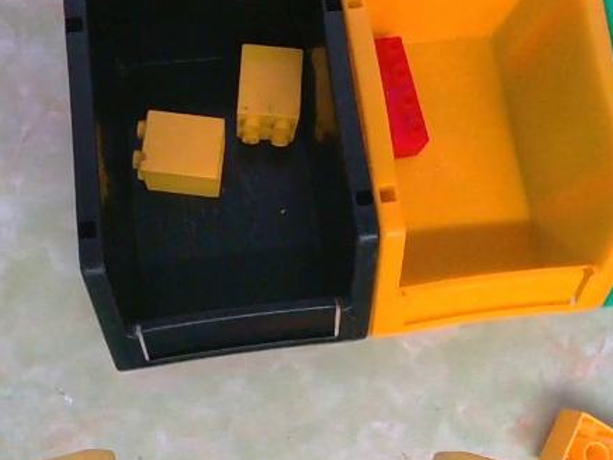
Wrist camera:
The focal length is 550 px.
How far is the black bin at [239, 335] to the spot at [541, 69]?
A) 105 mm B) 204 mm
B) 204 mm
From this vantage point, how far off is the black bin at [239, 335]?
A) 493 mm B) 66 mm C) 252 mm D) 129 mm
C) 252 mm
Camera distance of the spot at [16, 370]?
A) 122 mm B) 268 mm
B) 268 mm
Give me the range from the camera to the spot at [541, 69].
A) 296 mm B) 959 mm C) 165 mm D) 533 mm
A) 296 mm
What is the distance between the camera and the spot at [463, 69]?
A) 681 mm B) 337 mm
B) 337 mm
